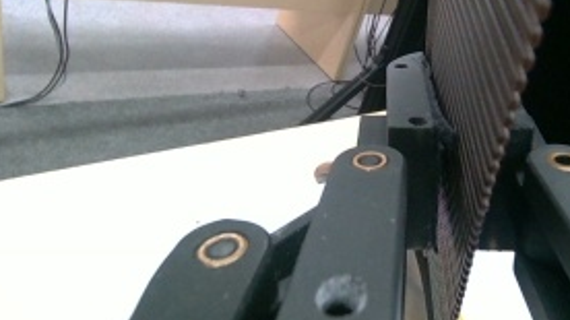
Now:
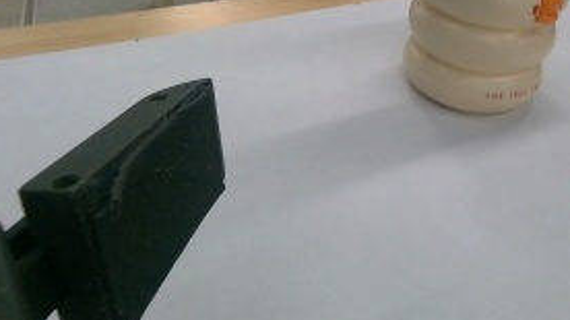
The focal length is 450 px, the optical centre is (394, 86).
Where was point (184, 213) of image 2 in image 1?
on the gripper
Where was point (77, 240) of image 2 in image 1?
on the gripper
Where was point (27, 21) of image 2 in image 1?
out of view
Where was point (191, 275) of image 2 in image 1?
out of view
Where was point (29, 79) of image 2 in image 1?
out of view
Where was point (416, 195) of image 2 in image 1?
out of view
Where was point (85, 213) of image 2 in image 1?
on the gripper
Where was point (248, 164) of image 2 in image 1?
out of view
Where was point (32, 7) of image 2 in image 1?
out of view
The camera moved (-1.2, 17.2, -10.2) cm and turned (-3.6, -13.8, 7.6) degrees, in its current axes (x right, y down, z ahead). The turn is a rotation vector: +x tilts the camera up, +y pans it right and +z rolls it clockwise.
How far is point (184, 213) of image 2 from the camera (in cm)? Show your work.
Match in image 1: it moves with the camera, so can't triangulate
Depth by eye ≈ 7.8 cm
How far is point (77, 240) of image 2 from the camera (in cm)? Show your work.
Match in image 1: it moves with the camera, so can't triangulate
Depth by eye ≈ 5.6 cm
